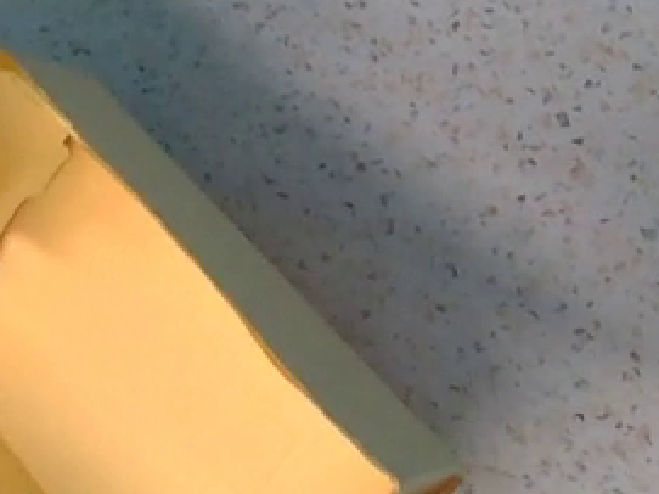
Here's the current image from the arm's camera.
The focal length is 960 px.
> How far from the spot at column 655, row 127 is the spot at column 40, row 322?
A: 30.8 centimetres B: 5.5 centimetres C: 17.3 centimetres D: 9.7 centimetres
C
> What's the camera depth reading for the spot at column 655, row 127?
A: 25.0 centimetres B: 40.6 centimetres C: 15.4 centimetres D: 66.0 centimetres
A
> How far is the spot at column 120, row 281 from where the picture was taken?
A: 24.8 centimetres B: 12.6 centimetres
A
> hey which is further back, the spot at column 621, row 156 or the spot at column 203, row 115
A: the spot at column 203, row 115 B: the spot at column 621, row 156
A
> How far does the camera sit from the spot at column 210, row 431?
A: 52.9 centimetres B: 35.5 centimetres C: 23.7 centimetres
C
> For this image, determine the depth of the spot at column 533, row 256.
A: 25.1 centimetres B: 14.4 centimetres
A
